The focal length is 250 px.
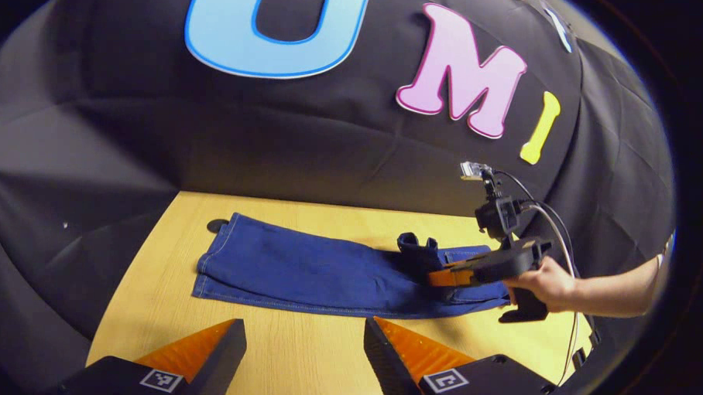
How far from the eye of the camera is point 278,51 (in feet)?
1.059

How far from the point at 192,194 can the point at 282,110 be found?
0.338 metres

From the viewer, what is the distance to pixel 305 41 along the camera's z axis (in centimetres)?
32.6

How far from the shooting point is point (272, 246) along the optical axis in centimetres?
45.5

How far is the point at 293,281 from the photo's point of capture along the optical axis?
1.315ft

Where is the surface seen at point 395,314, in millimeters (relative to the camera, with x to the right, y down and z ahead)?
(89, 237, 401)

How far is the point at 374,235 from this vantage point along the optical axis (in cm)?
58.9

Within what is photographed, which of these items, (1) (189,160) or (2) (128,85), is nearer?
(2) (128,85)

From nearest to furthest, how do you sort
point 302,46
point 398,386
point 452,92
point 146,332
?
point 398,386 → point 146,332 → point 302,46 → point 452,92

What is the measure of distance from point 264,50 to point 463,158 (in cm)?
53.5

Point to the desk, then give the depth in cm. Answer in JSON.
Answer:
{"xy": [306, 393], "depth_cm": 23.1}

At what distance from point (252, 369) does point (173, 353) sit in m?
0.247

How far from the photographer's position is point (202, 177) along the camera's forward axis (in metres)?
0.487

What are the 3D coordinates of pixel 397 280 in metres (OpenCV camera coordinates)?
(0.097, 0.184, 0.465)

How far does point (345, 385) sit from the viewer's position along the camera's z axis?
0.845 ft

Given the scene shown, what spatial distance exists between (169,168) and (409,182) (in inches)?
22.87

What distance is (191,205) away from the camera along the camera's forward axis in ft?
1.616

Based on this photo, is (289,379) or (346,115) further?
(346,115)

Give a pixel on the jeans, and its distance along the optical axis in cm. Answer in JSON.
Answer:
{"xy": [312, 273], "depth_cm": 42.8}
